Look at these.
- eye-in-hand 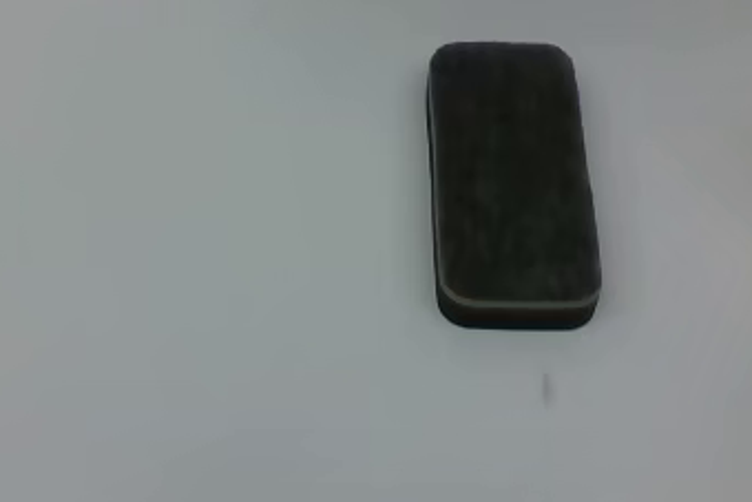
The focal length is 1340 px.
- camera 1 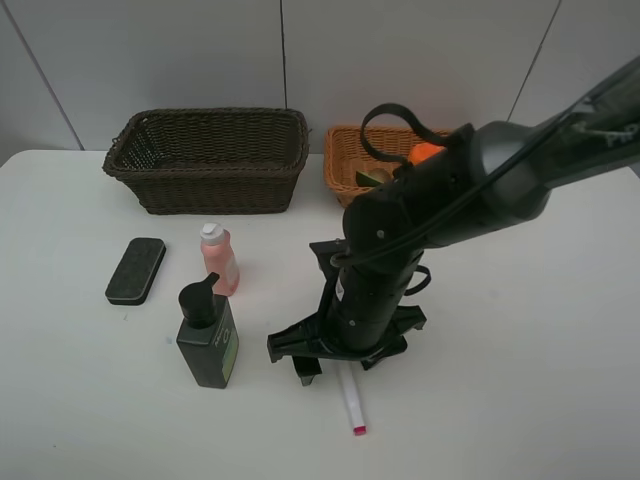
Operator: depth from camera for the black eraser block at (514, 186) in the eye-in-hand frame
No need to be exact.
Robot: 437 mm.
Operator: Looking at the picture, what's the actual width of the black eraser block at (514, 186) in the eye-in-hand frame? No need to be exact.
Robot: Approximately 51 mm.
